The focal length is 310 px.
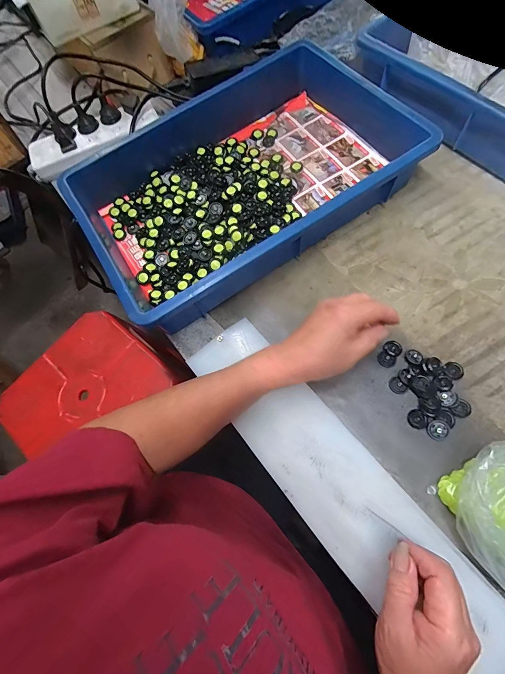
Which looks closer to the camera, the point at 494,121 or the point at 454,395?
the point at 454,395

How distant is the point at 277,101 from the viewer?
508 millimetres

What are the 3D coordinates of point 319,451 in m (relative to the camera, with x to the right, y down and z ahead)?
(0.071, 0.120, 0.326)

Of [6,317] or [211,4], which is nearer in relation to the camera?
[211,4]

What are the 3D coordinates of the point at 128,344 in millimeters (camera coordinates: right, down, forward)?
(-239, 14, 600)

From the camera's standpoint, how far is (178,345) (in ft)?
1.318

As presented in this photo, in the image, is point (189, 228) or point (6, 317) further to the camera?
point (6, 317)

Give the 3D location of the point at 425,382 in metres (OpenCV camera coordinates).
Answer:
(0.190, 0.050, 0.342)

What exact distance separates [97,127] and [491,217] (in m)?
0.614

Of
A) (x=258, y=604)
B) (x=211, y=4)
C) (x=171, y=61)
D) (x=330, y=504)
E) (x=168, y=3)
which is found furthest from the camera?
(x=211, y=4)

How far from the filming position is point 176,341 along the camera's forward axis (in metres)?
0.403

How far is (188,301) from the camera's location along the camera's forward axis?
0.340 m

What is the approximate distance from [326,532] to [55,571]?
23.3cm

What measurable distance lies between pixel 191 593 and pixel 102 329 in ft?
1.711

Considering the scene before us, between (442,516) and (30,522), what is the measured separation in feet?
1.117

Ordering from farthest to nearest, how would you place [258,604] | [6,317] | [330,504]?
[6,317], [330,504], [258,604]

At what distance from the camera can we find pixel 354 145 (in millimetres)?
473

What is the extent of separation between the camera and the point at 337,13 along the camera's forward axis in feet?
1.613

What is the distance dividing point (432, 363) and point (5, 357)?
140.2cm

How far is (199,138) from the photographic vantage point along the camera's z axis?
49.1 cm

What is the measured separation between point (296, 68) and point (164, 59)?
247mm

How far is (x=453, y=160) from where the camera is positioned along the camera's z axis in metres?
0.447

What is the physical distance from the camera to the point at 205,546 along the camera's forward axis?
9.27 inches
